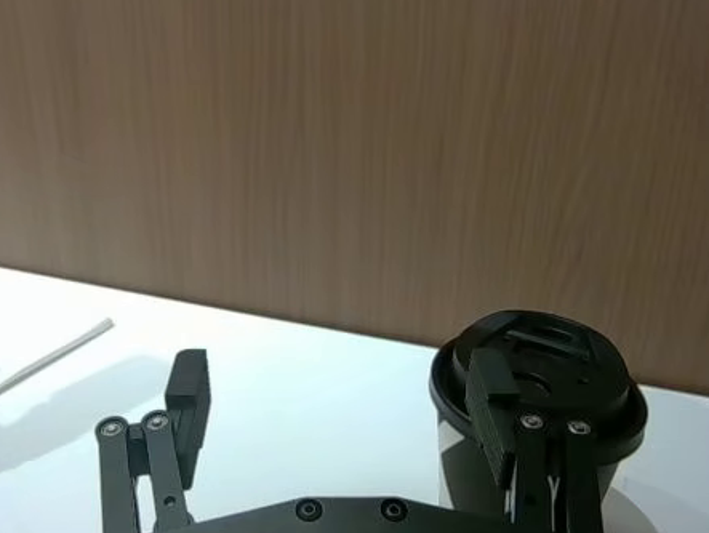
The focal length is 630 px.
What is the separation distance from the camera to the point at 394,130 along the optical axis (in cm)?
42.2

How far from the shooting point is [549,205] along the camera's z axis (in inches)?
16.55

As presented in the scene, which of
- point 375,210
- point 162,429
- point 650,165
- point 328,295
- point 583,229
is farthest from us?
point 328,295

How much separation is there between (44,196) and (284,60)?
254 mm

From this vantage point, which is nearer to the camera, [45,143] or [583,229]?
[583,229]

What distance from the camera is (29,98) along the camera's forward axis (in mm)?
481

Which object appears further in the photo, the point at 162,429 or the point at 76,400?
the point at 76,400

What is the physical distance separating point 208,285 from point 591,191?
0.296 meters

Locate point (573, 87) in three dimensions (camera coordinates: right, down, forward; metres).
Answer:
(0.132, -0.109, 0.386)

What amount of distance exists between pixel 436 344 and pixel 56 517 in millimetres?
282

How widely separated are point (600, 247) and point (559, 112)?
94 millimetres

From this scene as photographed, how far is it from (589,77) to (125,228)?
36.5 centimetres

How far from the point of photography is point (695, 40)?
0.361m

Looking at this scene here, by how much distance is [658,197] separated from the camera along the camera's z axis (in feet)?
1.319

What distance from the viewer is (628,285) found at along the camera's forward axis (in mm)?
431

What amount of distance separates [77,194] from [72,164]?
0.027m

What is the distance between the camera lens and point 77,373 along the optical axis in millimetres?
427

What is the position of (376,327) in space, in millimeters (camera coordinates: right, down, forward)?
(16, 46, 492)

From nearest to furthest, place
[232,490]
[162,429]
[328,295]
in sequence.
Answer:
[162,429] → [232,490] → [328,295]

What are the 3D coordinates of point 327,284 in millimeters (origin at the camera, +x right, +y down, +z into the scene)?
(-22, 13, 486)

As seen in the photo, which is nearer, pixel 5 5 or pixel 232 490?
pixel 232 490

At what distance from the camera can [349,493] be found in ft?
1.148

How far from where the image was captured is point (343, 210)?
45.7 cm
